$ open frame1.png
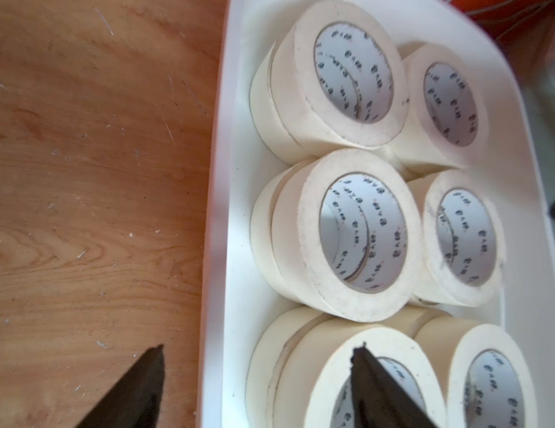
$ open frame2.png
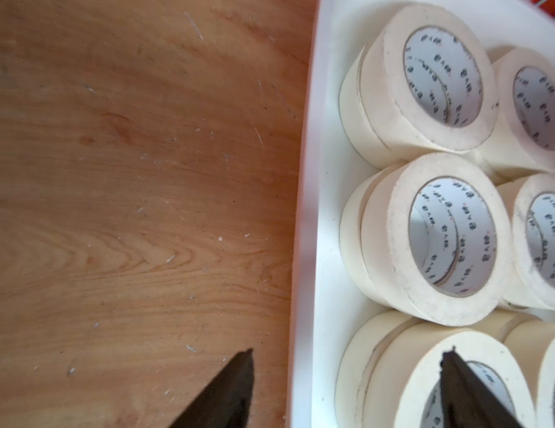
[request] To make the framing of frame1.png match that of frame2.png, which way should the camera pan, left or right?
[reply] left
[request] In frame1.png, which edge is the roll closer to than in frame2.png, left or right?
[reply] left
